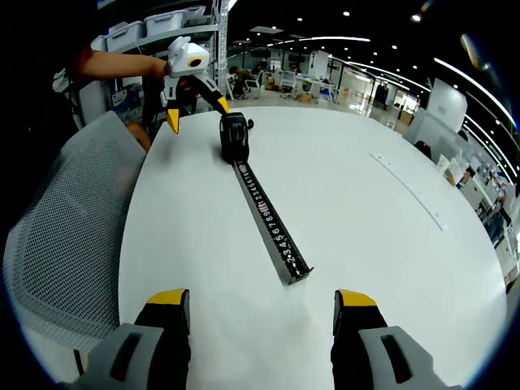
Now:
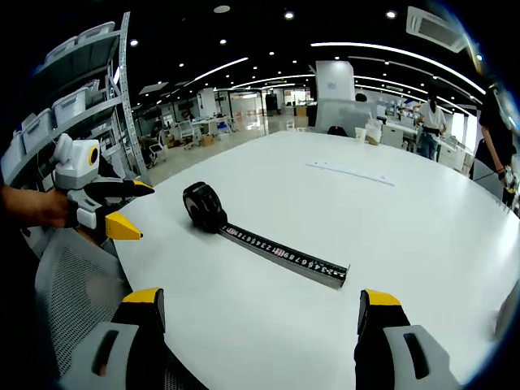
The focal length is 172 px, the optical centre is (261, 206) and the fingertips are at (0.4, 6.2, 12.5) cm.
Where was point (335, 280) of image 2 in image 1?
[286, 273]
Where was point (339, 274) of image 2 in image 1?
[296, 270]
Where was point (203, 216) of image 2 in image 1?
[224, 142]
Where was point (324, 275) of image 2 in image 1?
[281, 259]
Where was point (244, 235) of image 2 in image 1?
[249, 176]
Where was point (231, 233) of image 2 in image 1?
[240, 169]
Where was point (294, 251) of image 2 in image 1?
[276, 215]
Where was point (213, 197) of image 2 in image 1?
[242, 129]
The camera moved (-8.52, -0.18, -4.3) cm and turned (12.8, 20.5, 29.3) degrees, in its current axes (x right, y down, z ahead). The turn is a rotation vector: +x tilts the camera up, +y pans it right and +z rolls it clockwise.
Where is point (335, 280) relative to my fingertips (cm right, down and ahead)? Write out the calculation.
Match in image 1: (286, 273)
Lens distortion: too large to triangulate
Estimated depth: about 19.4 cm
Right of the camera: about 9.6 cm
Down from the camera: about 9.6 cm
Offset = (right, down, depth) - fingertips = (9.6, 9.6, 19.4) - (0.4, 6.2, 12.5) = (9.2, 3.4, 6.9) cm
Between the fingers? no
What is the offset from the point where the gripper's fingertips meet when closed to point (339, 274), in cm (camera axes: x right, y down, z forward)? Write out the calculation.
Match in image 1: (296, 270)
Lens distortion: too large to triangulate
Estimated depth: about 19.6 cm
Right of the camera: about 10.2 cm
Down from the camera: about 8.9 cm
Offset = (right, down, depth) - fingertips = (10.2, 8.9, 19.6) - (0.4, 6.2, 12.5) = (9.8, 2.7, 7.1) cm
Between the fingers? no
